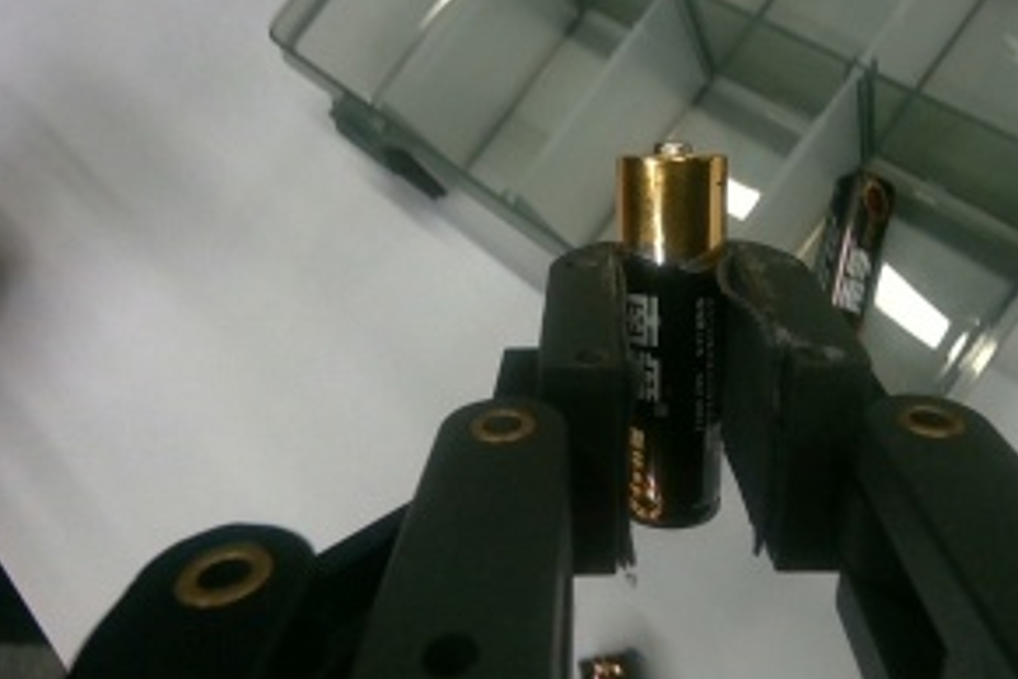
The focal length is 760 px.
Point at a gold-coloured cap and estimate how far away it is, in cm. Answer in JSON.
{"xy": [669, 183], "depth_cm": 8.5}
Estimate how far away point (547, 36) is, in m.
0.22
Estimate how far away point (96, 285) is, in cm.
26.4
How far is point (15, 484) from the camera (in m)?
0.25
